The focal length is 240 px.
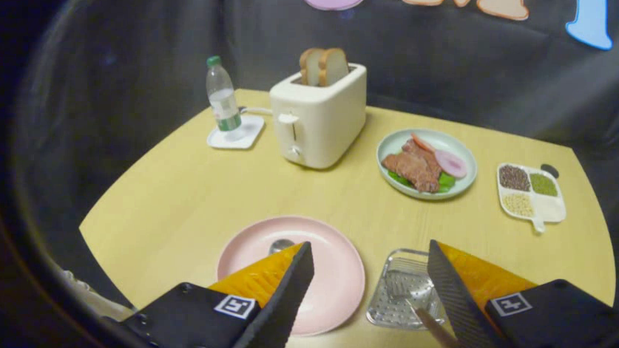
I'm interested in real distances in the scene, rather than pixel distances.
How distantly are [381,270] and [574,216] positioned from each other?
0.420 meters

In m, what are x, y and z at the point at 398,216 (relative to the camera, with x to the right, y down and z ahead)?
(0.144, 0.084, 0.377)

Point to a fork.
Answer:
[432, 325]

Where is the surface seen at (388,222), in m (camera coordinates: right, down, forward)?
(0.125, 0.092, 0.374)

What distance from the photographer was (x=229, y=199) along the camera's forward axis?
0.461 metres

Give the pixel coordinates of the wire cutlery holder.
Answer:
(396,309)

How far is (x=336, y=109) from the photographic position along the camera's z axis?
0.406 metres

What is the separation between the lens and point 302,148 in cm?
44.7

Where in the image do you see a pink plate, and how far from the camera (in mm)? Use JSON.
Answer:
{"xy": [334, 267], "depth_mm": 322}

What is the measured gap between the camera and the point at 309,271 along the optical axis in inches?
5.61

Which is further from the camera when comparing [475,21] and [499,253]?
[475,21]

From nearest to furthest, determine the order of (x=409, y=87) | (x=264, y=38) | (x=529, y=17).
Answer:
1. (x=529, y=17)
2. (x=409, y=87)
3. (x=264, y=38)

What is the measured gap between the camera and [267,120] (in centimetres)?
64.6

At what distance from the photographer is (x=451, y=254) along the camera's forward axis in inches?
4.36

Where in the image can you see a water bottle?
(223,99)

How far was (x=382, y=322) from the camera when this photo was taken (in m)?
0.244

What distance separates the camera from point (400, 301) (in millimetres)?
260

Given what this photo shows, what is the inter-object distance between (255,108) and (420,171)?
52.3 centimetres

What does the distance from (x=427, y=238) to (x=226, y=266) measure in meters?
0.311

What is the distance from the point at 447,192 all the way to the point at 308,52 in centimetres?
40.6

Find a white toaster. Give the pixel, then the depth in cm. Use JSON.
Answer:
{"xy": [315, 120], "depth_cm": 39.2}

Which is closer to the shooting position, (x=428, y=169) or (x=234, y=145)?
(x=428, y=169)
